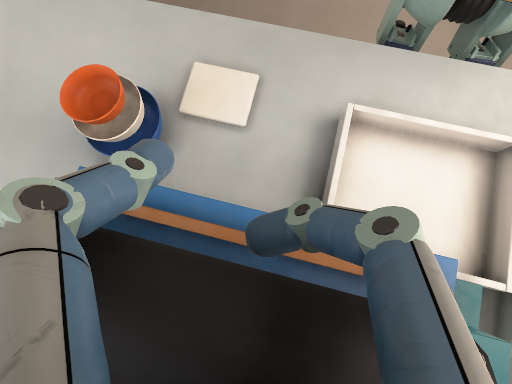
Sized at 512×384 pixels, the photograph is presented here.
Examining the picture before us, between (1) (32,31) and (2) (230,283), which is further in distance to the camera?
(1) (32,31)

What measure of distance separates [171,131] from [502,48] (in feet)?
2.39

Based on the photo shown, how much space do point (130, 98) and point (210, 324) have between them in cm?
41.3

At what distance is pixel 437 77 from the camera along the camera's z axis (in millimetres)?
461

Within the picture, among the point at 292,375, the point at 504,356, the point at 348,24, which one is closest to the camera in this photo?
the point at 292,375

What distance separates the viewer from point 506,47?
0.58 metres

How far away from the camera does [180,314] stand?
78mm

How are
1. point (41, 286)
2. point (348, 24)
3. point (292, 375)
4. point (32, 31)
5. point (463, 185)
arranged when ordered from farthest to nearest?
point (348, 24), point (32, 31), point (463, 185), point (292, 375), point (41, 286)

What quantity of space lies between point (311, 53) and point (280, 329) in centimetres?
50.1

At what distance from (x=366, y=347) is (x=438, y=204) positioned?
1.375ft

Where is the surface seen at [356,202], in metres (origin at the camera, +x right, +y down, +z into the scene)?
(0.157, 0.016, 0.418)

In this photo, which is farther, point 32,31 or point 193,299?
point 32,31

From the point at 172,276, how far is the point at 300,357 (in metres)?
0.04

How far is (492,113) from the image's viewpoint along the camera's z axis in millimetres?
445

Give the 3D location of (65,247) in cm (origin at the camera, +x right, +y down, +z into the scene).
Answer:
(-4.3, 1.2, 6.0)

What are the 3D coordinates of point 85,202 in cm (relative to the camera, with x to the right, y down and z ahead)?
(-4.7, 0.3, 7.4)

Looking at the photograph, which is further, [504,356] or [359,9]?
[359,9]

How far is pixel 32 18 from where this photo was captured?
51.3 cm

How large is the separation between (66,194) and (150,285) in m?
0.04

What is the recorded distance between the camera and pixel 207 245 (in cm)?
32.3

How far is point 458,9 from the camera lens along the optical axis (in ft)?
1.75

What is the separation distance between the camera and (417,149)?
43.0cm

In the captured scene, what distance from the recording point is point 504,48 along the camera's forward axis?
58.3 centimetres
